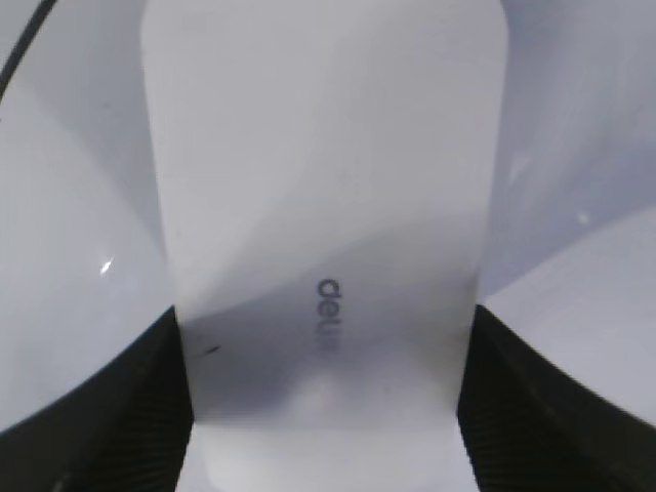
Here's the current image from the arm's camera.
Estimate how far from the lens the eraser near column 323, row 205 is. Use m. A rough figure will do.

around 0.09 metres

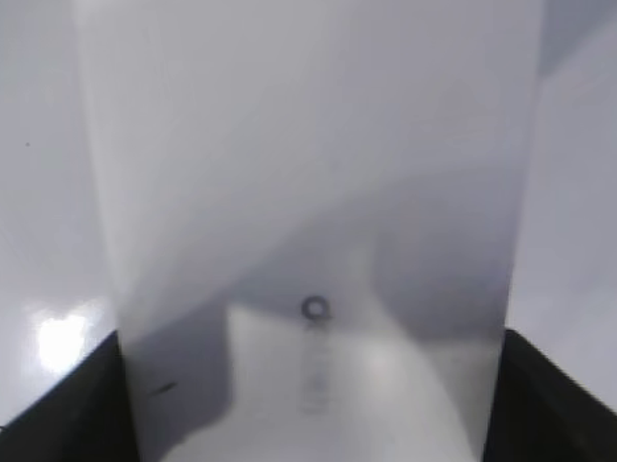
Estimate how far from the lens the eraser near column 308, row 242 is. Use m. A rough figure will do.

around 0.09 metres

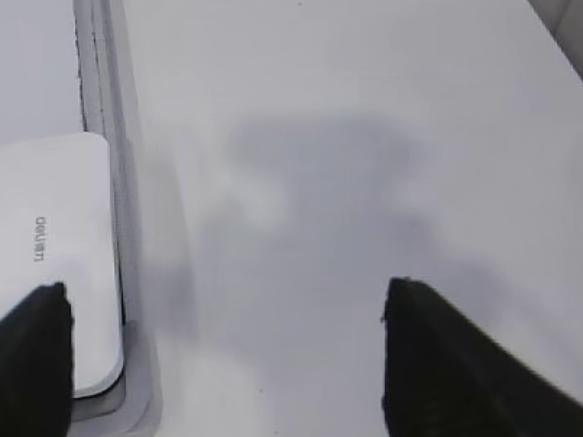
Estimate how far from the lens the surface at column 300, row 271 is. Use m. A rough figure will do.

around 0.35 metres

